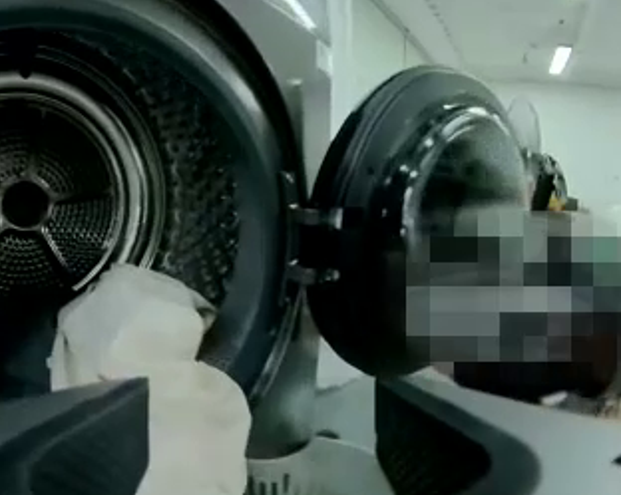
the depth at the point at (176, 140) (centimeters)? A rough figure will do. 55 cm
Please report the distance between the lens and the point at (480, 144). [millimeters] 385 mm
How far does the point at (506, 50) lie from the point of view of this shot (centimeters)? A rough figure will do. 381 cm
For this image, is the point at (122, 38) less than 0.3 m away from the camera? Yes
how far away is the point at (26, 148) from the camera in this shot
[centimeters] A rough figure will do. 40 cm
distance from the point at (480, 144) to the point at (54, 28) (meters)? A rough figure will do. 0.47 m
